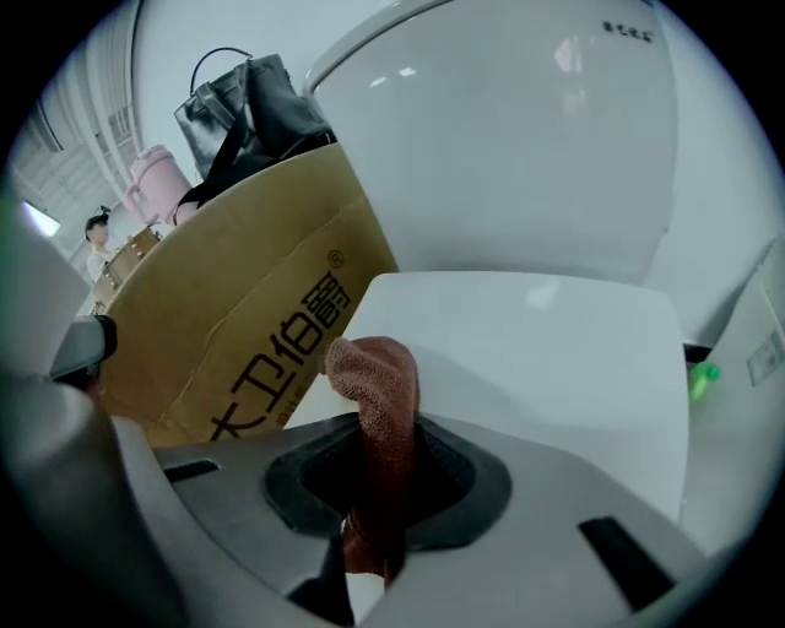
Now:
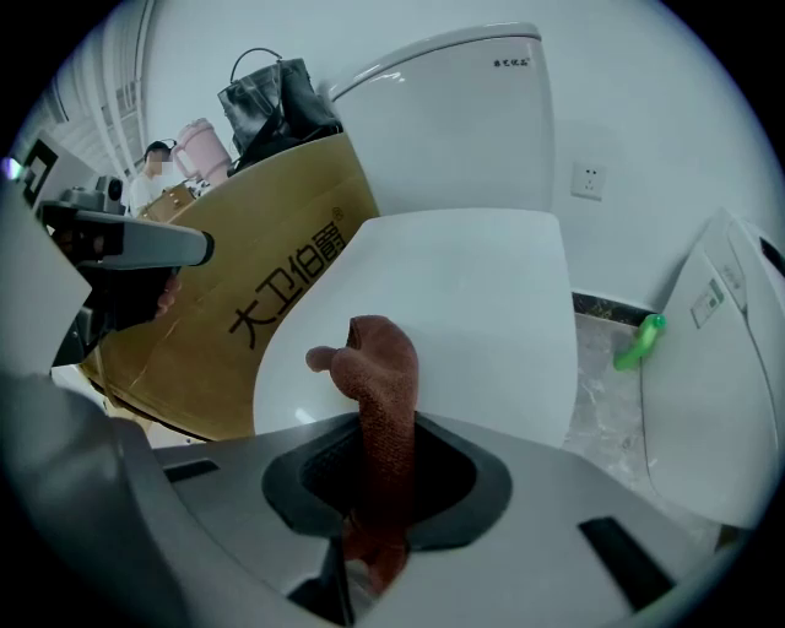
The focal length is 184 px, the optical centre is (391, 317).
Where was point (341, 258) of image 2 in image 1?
hidden
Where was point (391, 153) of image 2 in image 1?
[415, 170]
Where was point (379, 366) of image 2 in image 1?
on the gripper
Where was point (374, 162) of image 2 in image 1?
[385, 185]
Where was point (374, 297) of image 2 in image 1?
hidden
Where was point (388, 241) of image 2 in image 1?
[419, 333]
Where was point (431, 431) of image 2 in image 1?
on the gripper
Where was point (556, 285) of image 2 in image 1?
out of view
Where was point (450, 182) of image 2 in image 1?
[520, 222]
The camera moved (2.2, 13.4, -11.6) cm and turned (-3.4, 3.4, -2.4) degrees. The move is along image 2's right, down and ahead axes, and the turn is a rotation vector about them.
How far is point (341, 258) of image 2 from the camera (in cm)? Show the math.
Same point in image 1: hidden, so can't triangulate
Depth by eye ≈ 32.9 cm
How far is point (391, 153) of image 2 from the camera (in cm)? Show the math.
Same point in image 1: (415, 170)
Lens distortion: too large to triangulate
Depth by eye ≈ 27.2 cm
